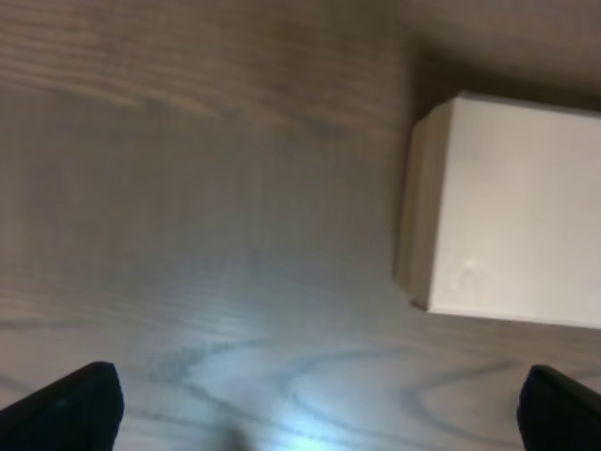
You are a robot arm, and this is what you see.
1. the surface at x=459, y=443 further from lens than the surface at x=91, y=371
Return JSON.
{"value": true}
2. the surface at x=392, y=51 further from lens than the surface at x=530, y=289
Return JSON.
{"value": true}
3. the surface at x=548, y=402 further from lens than the surface at x=466, y=40
Return JSON.
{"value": false}
4. Depth reading at the surface at x=388, y=412 (millimetres)? Return JSON.
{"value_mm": 375}
5. how far between the surface at x=466, y=40 and the surface at x=530, y=289
Use millimetres. Return JSON.
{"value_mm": 222}
